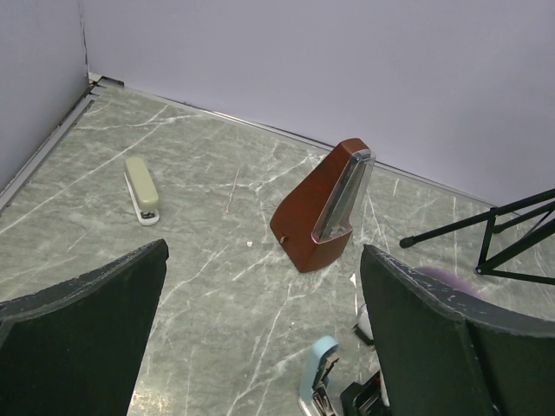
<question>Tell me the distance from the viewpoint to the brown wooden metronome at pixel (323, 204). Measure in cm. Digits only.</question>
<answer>45.4</answer>
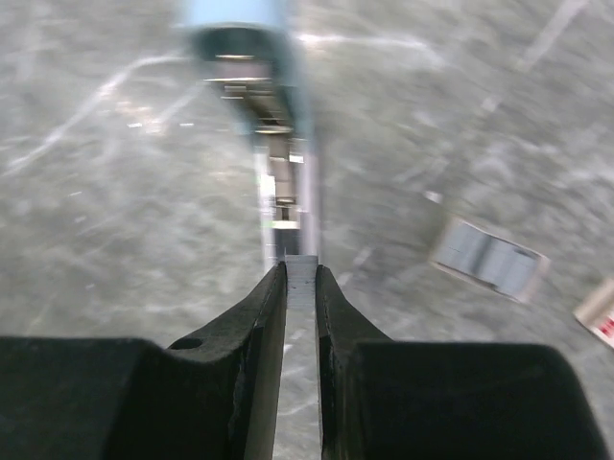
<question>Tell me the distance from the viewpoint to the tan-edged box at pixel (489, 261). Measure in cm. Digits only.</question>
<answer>20.9</answer>
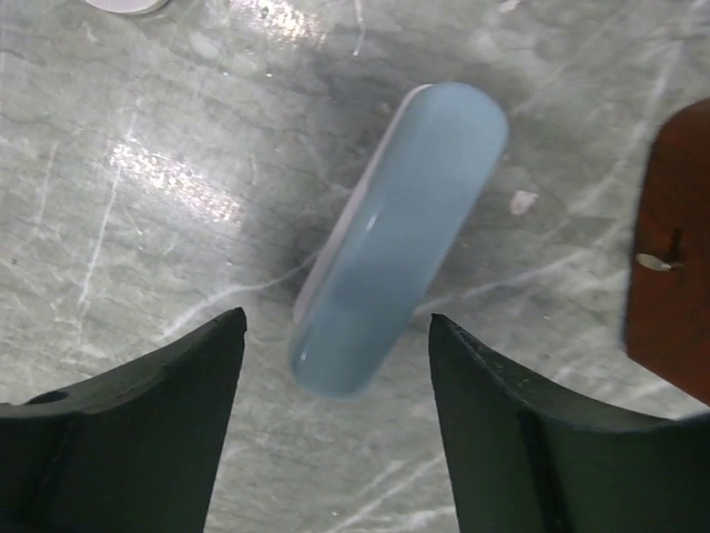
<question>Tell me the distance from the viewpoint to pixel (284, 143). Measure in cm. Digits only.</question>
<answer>15.6</answer>
